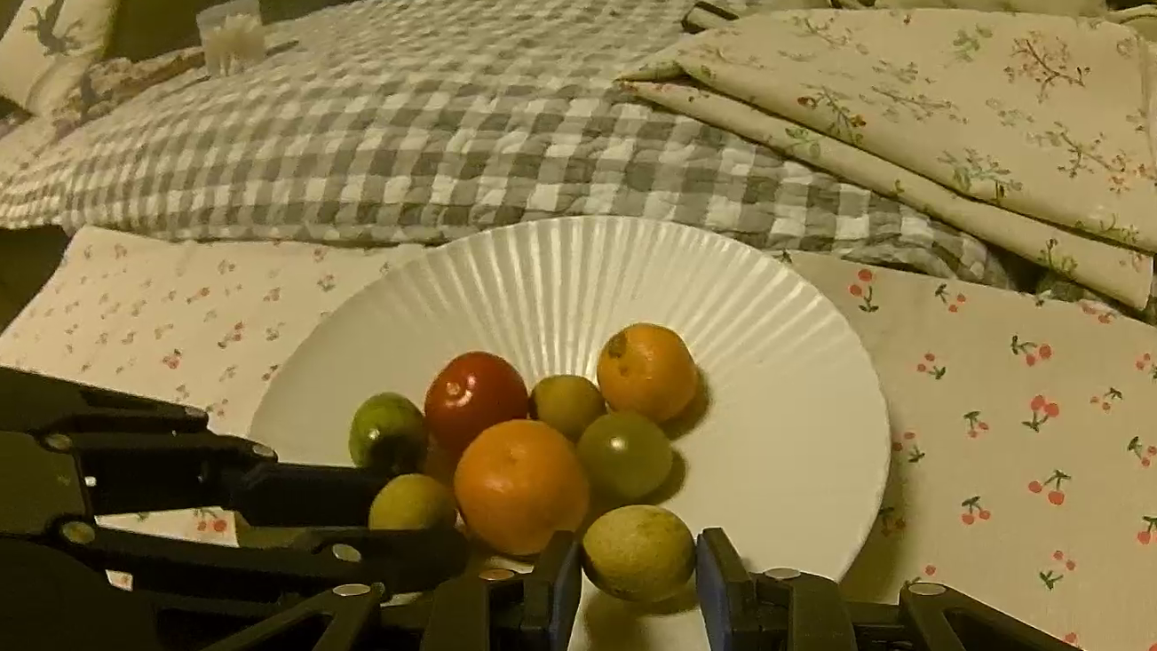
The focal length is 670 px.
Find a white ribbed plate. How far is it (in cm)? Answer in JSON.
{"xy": [788, 456], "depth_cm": 20.3}
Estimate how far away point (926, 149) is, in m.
0.290
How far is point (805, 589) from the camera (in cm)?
9.4
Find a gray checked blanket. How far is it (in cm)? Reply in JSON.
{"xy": [432, 115], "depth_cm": 36.2}
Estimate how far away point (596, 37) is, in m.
0.467
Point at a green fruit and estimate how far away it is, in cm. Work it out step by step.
Position in the image: (625, 452)
Opposite edges: (602, 416), (650, 492)
Apparent span = sqrt((650 - 602)^2 + (492 - 416)^2) = 90 px
Real span ≈ 2.8 cm
Distance from the camera = focal length * real span / apparent span = 670 * 2.8 / 90 = 20.8 cm
